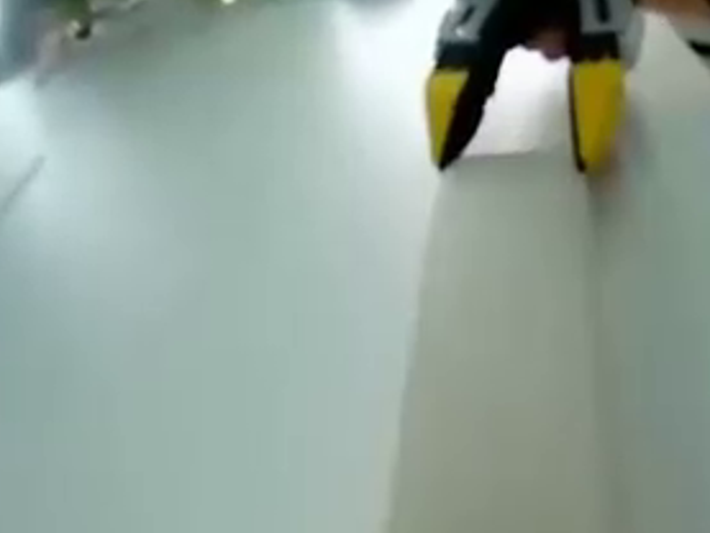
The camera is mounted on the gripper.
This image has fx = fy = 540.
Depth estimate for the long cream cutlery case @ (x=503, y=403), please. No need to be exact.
Depth: 122 mm.
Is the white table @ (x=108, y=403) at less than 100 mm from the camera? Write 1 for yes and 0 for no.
0
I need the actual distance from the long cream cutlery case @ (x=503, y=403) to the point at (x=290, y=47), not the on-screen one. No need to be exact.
Straight line: 427 mm.
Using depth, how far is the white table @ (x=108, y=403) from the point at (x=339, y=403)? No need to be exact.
107 mm or so.
